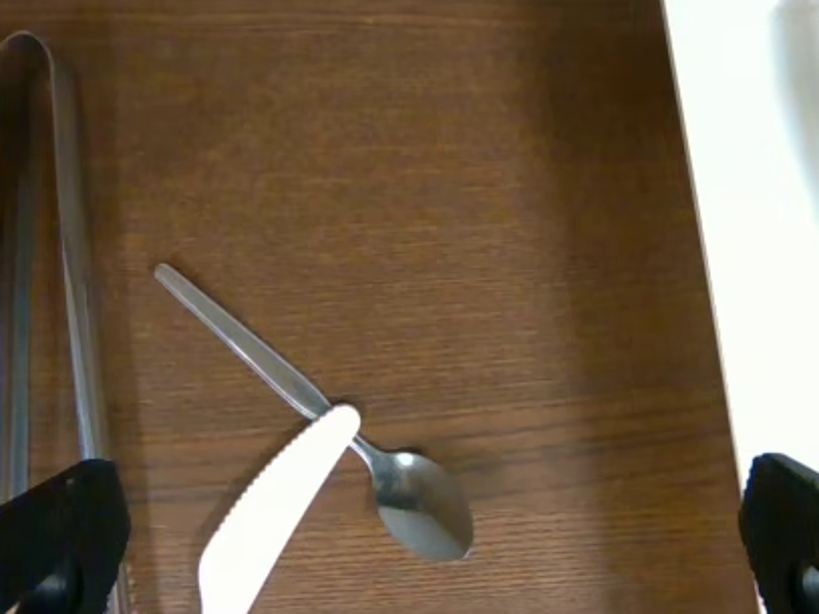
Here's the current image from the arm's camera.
To aim the TCP right at the white knife, is that up or down in the image? down
teleop check: sideways distance from claw to the white knife? left: 6.2 centimetres
Am I supposed to move up or down in my camera frame to point at the spoon at (x=425, y=512)? down
How far is the spoon at (x=425, y=512) beyond where the jaws currently end, along the gripper axis? 8.3 centimetres
Give the along-axis distance from the fingertip plane to the white knife. 8.3 centimetres
